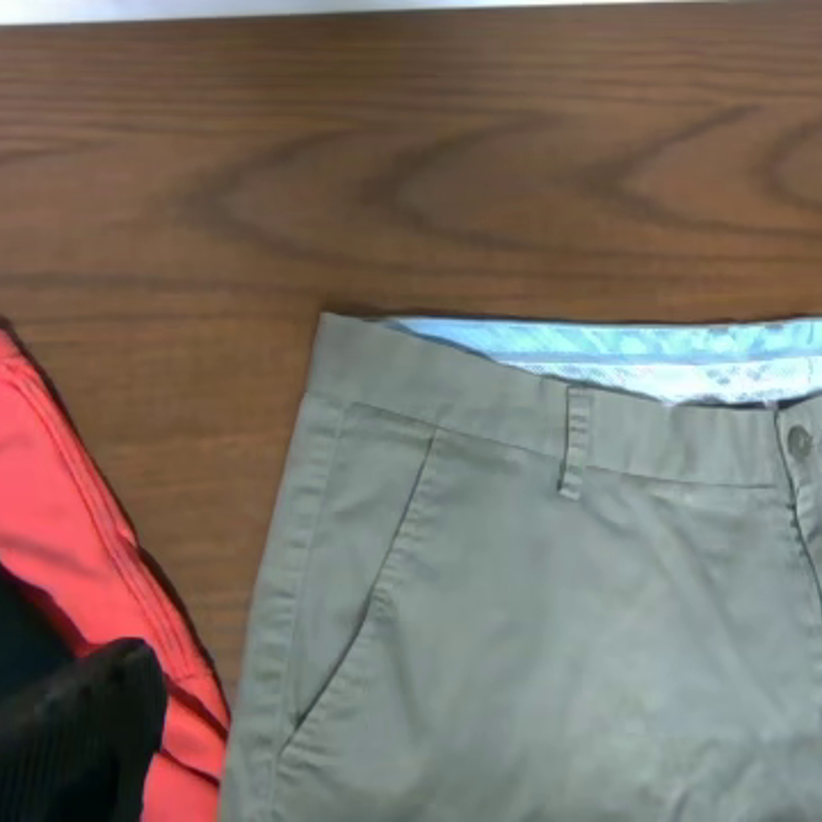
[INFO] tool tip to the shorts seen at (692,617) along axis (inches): 8
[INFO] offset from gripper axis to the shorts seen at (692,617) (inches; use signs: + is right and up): (3, -7)
